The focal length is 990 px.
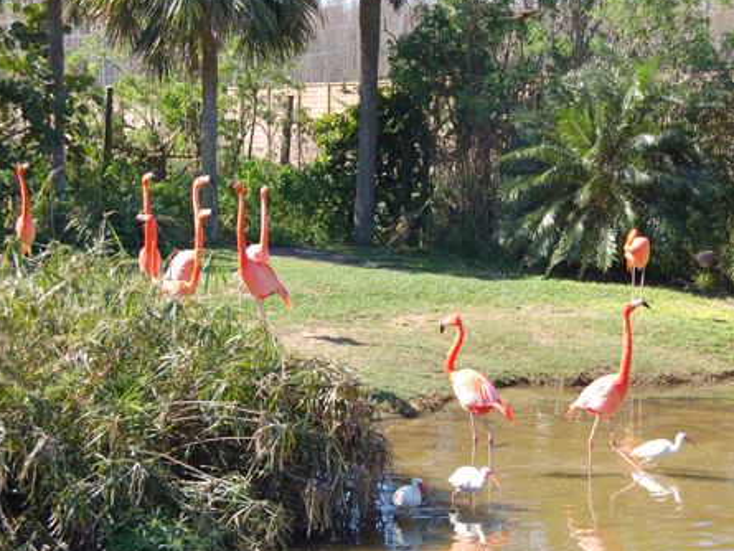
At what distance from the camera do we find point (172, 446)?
529 cm

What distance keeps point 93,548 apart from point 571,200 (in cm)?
1021

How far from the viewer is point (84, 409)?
5.03 m

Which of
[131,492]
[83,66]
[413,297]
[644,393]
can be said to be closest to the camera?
[131,492]

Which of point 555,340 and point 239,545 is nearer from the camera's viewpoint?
point 239,545

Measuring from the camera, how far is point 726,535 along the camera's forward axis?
18.6ft

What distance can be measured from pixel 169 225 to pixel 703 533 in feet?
32.5

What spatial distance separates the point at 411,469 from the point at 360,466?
121 cm

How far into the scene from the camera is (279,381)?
17.8 ft

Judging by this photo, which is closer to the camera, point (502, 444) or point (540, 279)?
point (502, 444)

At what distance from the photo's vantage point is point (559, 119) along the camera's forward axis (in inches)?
535

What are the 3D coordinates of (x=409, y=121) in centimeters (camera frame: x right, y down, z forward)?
(75, -268, 1713)

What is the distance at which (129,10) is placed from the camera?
14.2 metres

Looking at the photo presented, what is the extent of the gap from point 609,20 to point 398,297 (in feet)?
20.1

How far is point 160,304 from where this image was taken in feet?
18.6

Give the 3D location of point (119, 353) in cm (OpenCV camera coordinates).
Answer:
(-133, 42, 534)

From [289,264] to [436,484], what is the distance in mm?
7679

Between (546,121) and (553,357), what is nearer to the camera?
(553,357)

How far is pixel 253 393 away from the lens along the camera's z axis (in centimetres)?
538

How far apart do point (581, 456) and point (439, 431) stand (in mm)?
1106

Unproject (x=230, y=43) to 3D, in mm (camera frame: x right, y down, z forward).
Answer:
(-2384, -4041, 17180)

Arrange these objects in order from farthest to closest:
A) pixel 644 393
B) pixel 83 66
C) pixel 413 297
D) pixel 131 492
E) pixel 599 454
pixel 83 66 → pixel 413 297 → pixel 644 393 → pixel 599 454 → pixel 131 492

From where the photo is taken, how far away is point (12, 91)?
40.0 ft
